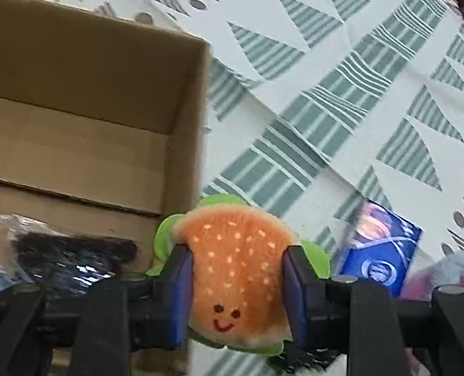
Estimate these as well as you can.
How far away does the patterned bedspread at <312, 17> sit from the point where this was shot?
A: 8.8 inches
B: 19.3 inches
B
Answer this for the image: the open cardboard box at <87, 70> closer to the camera than the spot at <245, 135>?
A: No
B: Yes
B
please estimate depth for the burger plush toy at <236, 274>
A: 5.7 inches
B: 9.1 inches
A
Which one is less deep in the scene, the spot at <364, 239> or the spot at <97, 299>?
A: the spot at <364, 239>
B: the spot at <97, 299>
B
Check whether the spot at <293, 173> lies at a greater depth than the spot at <12, 8>.
A: No
B: Yes
B
Given 6 inches, is the packet at <381, 245> nearer the camera than that?
A: Yes
B: No
B
